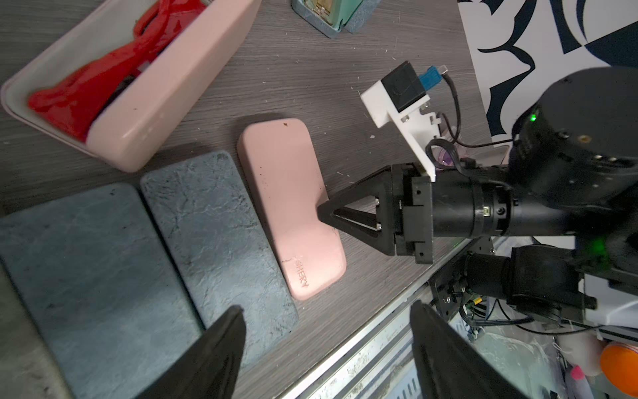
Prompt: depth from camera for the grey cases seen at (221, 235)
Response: 17cm

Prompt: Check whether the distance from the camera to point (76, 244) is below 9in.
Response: yes

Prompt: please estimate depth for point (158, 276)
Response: 15cm

